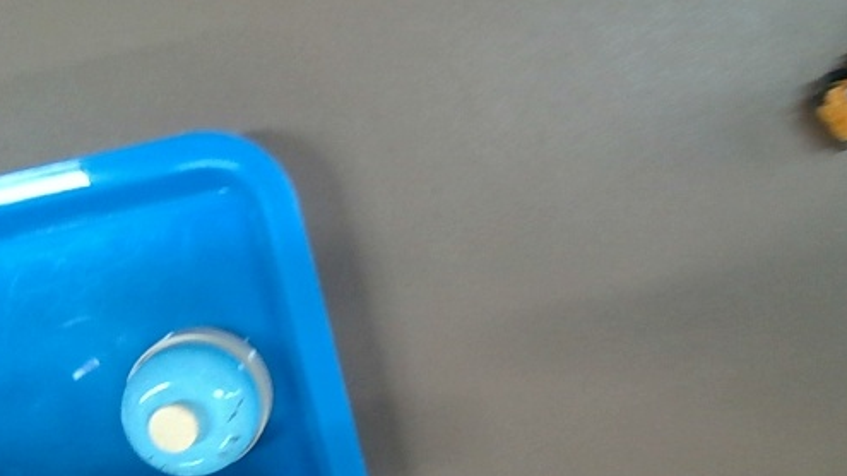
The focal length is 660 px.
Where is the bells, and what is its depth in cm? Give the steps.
Location: (197, 403)
Edges: (122, 403), (272, 403)
Size in pixels = 272 - 122 = 150 px
True size ≈ 6.2 cm
Distance = focal length · true size / size in pixels = 660 · 6.2 / 150 = 27.3 cm
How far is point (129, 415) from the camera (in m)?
0.273
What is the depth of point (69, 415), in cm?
30.6
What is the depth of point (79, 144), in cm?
29.2
